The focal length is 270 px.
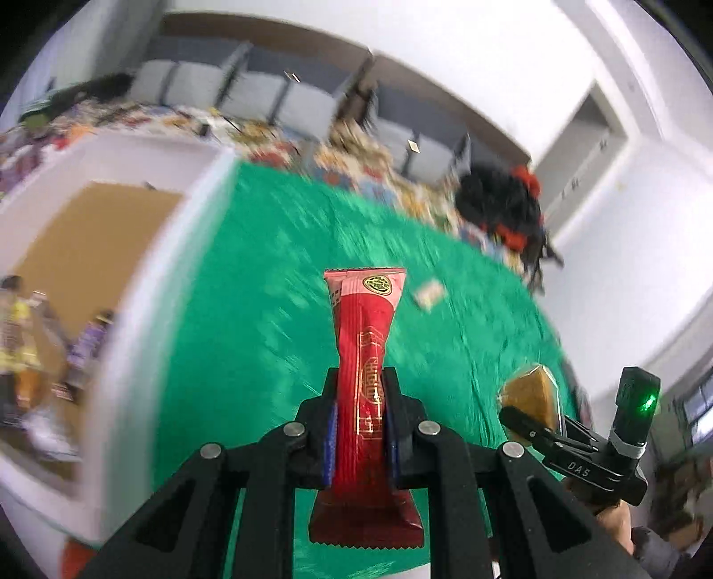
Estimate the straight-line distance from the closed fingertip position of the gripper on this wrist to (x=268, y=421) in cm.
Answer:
15.7

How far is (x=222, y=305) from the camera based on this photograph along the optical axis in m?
0.294

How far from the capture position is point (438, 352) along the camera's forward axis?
1.354 feet

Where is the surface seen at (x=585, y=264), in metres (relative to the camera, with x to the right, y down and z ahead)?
(2.050, -0.378, 1.851)

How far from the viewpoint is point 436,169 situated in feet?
4.358

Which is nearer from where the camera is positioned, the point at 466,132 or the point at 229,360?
the point at 229,360

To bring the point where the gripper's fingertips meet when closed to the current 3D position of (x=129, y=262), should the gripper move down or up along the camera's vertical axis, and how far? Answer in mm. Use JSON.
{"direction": "up", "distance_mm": 91}

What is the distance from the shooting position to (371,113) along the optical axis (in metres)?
1.126

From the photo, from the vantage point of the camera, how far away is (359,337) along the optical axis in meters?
0.110

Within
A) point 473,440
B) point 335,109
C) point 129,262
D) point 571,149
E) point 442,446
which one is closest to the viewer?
point 442,446

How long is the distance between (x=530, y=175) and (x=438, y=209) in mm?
834

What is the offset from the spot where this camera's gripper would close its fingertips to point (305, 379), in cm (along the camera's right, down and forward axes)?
(-5.8, 4.4, 15.6)

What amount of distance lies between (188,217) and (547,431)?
1.343 ft

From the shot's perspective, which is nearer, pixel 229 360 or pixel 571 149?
pixel 229 360

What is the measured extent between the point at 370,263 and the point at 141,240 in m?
0.378

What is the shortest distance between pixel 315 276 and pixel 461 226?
1005 mm

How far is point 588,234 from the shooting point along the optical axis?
1.835 meters

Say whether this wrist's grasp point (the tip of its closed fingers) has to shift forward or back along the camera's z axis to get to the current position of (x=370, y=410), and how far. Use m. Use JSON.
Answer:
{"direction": "back", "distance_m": 0.039}

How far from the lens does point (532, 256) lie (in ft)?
4.441

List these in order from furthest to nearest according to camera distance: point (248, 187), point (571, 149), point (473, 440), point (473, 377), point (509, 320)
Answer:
point (571, 149), point (509, 320), point (248, 187), point (473, 377), point (473, 440)

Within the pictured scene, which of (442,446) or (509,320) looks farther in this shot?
(509,320)

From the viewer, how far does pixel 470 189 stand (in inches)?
49.76

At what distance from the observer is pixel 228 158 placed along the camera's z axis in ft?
1.073

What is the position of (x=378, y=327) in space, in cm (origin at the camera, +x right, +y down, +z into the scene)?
(0.8, 0.9, 11.4)

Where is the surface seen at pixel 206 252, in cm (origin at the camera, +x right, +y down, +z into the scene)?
(-21.0, -7.4, 33.2)

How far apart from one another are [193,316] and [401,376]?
26.5 centimetres

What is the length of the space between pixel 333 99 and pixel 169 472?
1442 mm
